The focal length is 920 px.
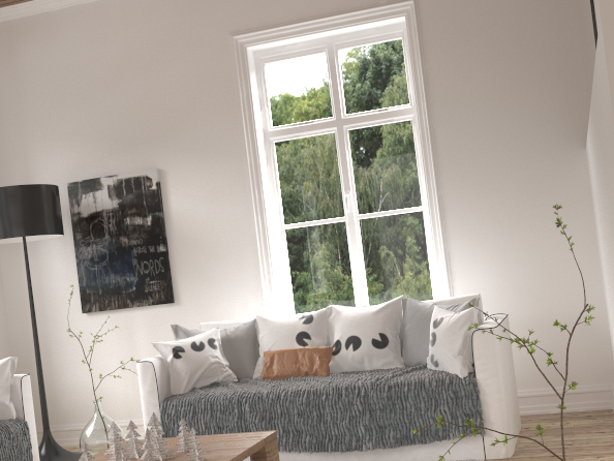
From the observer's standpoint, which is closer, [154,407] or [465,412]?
[465,412]

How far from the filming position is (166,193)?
20.2ft

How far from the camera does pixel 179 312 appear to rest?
6.13 metres

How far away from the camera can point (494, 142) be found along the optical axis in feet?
18.2

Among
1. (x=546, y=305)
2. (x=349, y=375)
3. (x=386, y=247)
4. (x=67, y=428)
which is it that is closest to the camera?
(x=349, y=375)

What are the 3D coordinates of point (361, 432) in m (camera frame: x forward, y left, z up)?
(4.55, -0.27, -1.01)

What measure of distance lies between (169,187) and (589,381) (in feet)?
9.69

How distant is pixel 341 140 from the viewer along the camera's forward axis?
6.00m

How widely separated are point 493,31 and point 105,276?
2.99 metres

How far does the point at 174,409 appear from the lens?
4.86 meters

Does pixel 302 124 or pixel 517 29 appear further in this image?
pixel 302 124

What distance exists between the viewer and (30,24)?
6.47 m

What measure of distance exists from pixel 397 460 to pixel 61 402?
2842 millimetres

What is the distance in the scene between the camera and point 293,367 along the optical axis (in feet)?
16.4

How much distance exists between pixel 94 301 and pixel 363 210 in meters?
1.94

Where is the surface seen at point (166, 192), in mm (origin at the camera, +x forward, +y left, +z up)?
(6162, 940, 252)

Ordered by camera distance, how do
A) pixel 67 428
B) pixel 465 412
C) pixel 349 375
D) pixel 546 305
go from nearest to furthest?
pixel 465 412
pixel 349 375
pixel 546 305
pixel 67 428

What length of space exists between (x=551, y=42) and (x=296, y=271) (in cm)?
215

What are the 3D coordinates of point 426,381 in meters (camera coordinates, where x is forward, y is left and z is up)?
(4.50, -0.59, -0.75)

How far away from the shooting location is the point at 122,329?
6244 mm

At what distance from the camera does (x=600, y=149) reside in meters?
3.23

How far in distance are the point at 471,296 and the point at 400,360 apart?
0.55 metres

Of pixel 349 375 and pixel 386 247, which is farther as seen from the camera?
pixel 386 247
